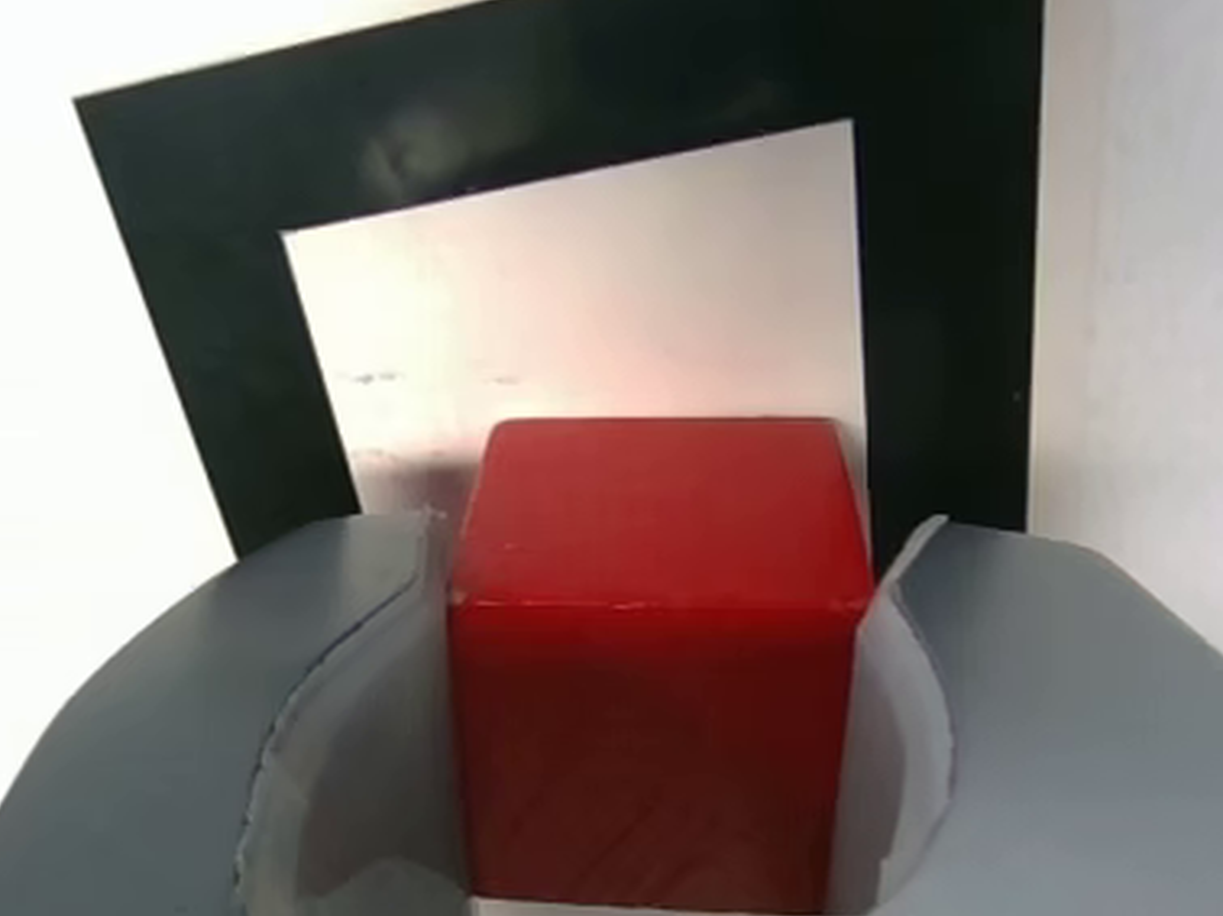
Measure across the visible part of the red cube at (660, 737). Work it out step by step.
Real size: about 5.4 cm
Endpoints: (660, 422), (660, 907)
Size in pixels = 907 - 422 = 485 px
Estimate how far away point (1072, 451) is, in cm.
14.6
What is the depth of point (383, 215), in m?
0.14
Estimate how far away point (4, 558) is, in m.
0.17
